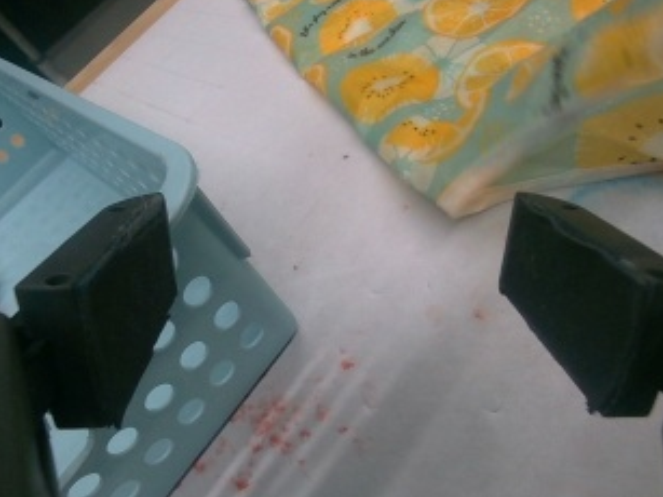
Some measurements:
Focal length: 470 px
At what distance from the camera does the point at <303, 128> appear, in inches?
~9.3 inches.

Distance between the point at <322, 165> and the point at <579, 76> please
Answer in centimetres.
~10.7 centimetres.

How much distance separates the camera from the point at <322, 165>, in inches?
~8.5 inches.

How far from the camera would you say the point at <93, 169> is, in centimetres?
~25.5 centimetres.

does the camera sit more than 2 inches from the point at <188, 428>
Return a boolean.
True

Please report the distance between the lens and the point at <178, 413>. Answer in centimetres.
~13.9 centimetres.

